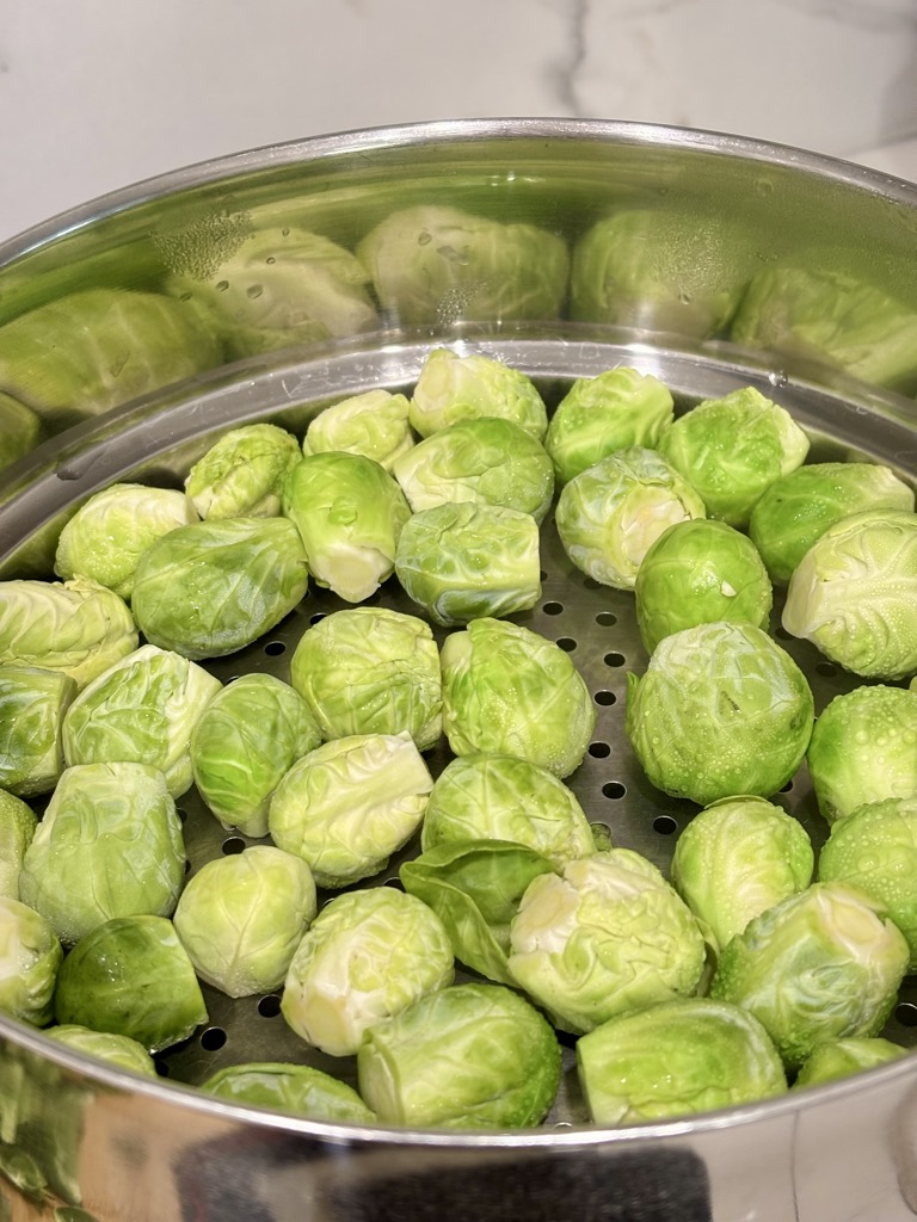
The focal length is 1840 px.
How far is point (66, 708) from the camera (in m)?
0.433
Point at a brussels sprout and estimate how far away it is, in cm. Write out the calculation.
Pixel: (676, 1061)
Edge pixels: (578, 1073), (776, 1051)
Size in the image = √((776 - 578)² + (1073 - 1051)²) = 199 px
Actual size ≈ 3.8 cm
Depth = focal length · actual size / size in the image = 1840 · 3.8 / 199 = 35.1 cm
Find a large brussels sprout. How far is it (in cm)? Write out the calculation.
Pixel: (462, 1062)
Edge pixels: (357, 1069), (560, 1055)
Size in the image = √((560 - 357)² + (1069 - 1055)²) = 203 px
Actual size ≈ 3.9 cm
Depth = focal length · actual size / size in the image = 1840 · 3.9 / 203 = 35.3 cm
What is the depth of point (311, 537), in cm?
45.6
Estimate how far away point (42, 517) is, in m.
0.485
